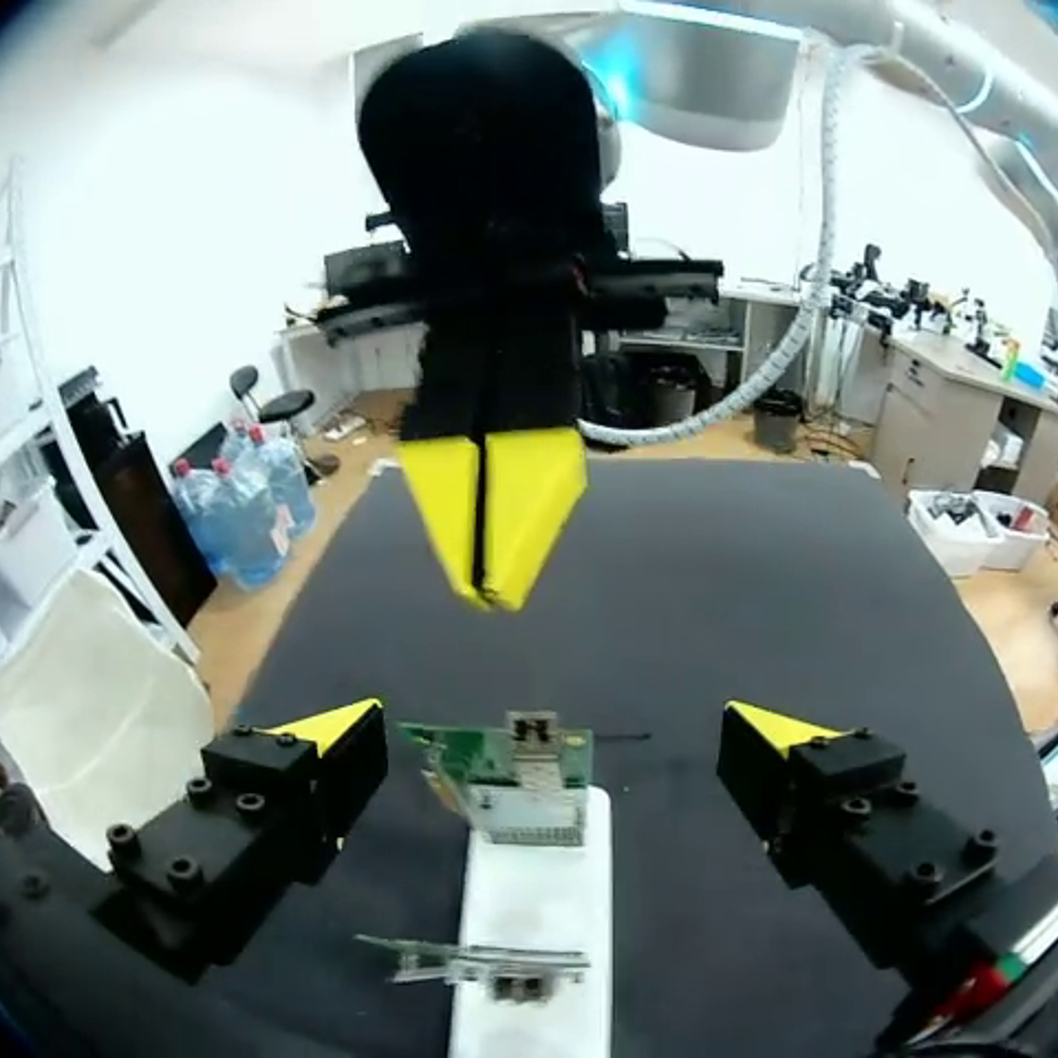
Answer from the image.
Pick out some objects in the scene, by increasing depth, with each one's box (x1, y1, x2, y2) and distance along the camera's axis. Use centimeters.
green circuit board: [399, 716, 593, 789]; 15.4 cm
large water bottle: [172, 458, 223, 573]; 140.3 cm
large water bottle: [212, 458, 289, 591]; 147.4 cm
large water bottle: [249, 425, 317, 540]; 159.1 cm
black office chair: [229, 366, 339, 485]; 192.9 cm
black trash bin: [754, 388, 802, 454]; 204.6 cm

